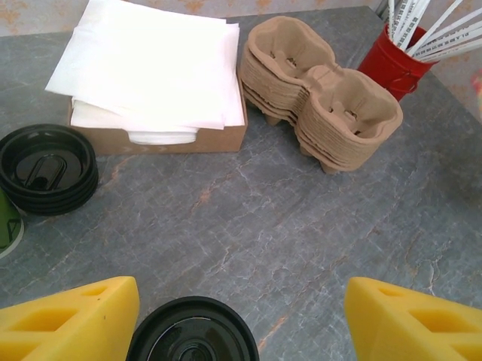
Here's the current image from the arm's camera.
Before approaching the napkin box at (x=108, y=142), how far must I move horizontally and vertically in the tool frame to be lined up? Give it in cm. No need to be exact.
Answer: 16 centimeters to the left, 4 centimeters down
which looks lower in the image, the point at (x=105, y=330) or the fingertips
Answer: the point at (x=105, y=330)
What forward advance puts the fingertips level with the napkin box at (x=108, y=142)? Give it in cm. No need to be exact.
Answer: 26 centimeters
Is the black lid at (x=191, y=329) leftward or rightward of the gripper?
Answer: left
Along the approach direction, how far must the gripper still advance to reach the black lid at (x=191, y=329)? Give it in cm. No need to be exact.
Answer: 6 centimeters
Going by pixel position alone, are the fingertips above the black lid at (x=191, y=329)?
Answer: yes
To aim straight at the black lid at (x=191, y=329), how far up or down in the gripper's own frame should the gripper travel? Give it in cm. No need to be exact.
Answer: 10 centimeters down
